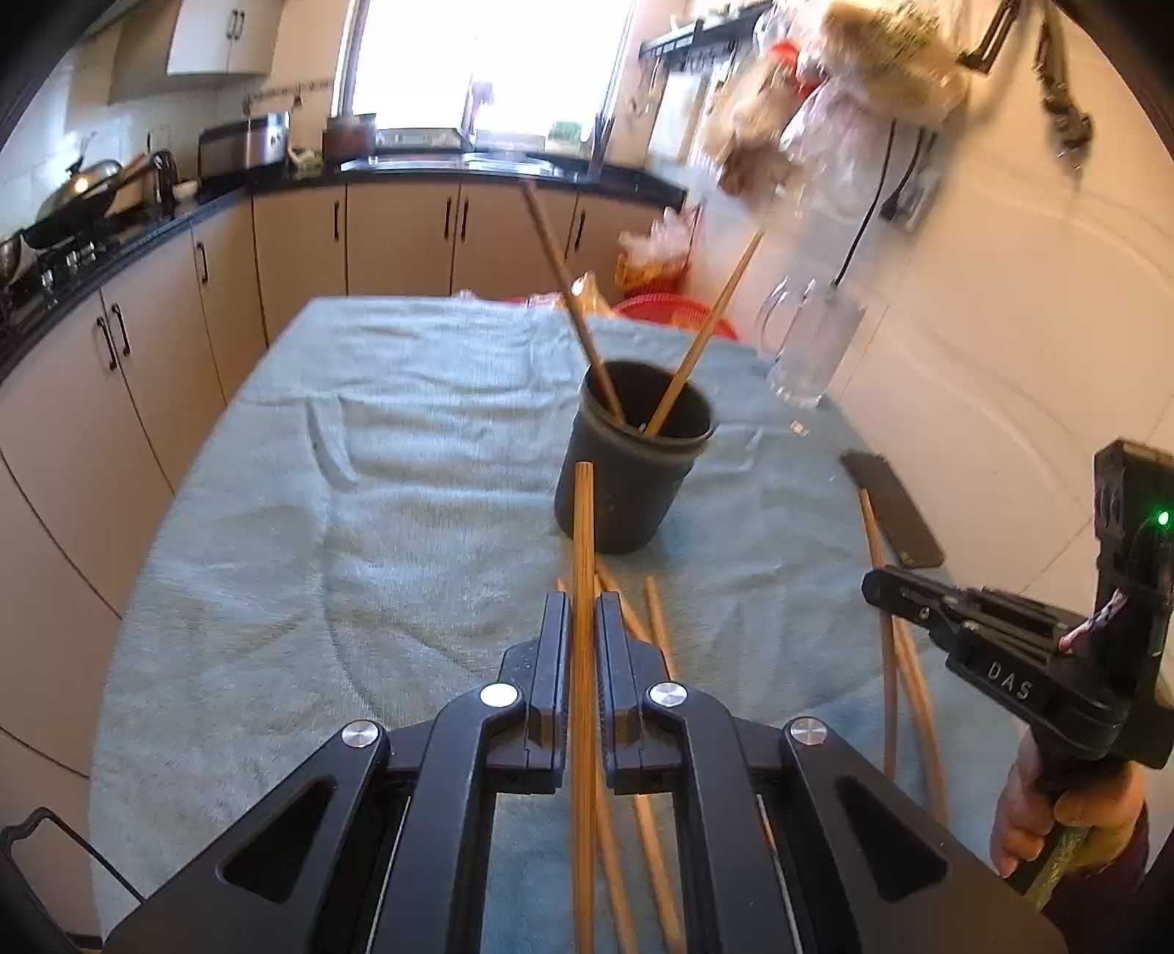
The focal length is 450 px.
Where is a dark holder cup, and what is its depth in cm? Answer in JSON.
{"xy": [642, 472], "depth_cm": 24.2}
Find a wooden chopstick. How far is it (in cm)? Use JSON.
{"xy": [601, 369], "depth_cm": 24.7}
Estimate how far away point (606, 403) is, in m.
0.267
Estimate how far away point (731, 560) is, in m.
0.315
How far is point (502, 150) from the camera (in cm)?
130.4
